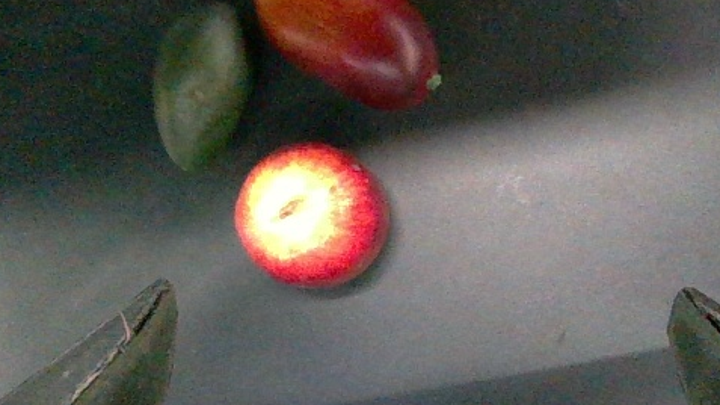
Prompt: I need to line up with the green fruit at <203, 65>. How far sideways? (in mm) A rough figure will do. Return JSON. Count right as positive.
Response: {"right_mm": -102}

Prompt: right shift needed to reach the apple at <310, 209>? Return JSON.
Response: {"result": false}

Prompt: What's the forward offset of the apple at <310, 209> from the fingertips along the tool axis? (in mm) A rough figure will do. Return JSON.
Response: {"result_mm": 168}

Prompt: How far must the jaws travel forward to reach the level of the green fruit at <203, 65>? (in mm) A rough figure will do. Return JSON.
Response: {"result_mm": 239}

